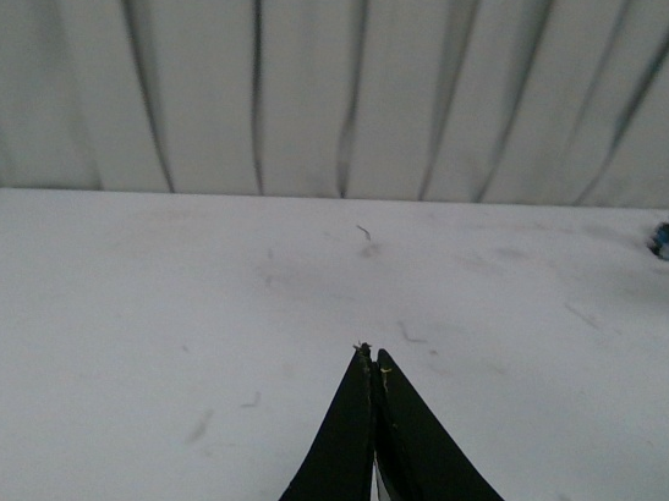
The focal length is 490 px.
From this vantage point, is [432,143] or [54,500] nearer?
[54,500]

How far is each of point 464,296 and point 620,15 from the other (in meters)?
0.348

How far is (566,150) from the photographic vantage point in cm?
64.2

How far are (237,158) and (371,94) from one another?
19.2 centimetres

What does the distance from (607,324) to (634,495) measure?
195 millimetres

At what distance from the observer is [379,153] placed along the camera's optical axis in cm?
63.7

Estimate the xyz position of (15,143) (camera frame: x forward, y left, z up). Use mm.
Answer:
(626, 422, 141)

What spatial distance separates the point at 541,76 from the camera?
22.18 inches

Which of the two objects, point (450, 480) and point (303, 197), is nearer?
point (450, 480)

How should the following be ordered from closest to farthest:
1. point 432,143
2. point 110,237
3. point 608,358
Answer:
point 608,358, point 110,237, point 432,143

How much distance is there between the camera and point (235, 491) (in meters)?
0.340

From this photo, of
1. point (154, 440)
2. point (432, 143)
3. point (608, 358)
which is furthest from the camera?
point (432, 143)

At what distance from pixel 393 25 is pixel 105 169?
1.351ft

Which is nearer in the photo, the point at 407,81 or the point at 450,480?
the point at 450,480

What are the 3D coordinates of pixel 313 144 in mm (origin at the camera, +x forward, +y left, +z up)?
(629, 27, 137)

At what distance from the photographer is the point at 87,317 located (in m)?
0.480

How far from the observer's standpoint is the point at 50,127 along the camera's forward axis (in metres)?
0.612

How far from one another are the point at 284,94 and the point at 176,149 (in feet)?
0.532

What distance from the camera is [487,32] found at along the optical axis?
535 mm

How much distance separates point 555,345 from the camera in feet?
1.582

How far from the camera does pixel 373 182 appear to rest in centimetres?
67.1

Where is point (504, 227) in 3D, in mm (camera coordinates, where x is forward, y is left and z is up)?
(656, -227, 30)

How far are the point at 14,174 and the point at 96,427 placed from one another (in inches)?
17.89
